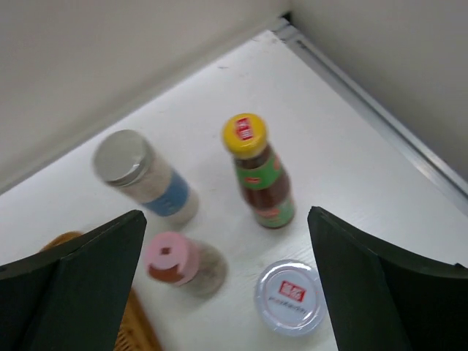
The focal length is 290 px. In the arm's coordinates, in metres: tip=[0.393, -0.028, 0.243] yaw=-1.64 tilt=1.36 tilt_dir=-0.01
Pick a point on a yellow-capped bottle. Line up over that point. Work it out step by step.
Yellow-capped bottle: at (262, 175)
Spot straight below the gripper: (267, 261)
Offset right in the image ≈ 0.008 m
Offset up in the image ≈ 0.059 m
Image right, in the arm's axes = (cos(yaw), sin(yaw)) = (cos(-1.64), sin(-1.64)) = (-0.069, -0.998)
Image up, in the arm's axes = (-sin(yaw), cos(yaw)) = (0.998, -0.069)
Move = offset right · image right + offset up · image up = 0.008 · (-0.069, -0.998) + 0.059 · (0.998, -0.069) = (0.058, -0.012) m
Goal = tip + move = (0.393, -0.028) + (0.058, -0.012) = (0.451, -0.040) m
Length of the move = √(0.058² + (-0.012)²) = 0.059 m
Lined up already (within 0.02 m)? 0.059 ≥ 0.02, so no
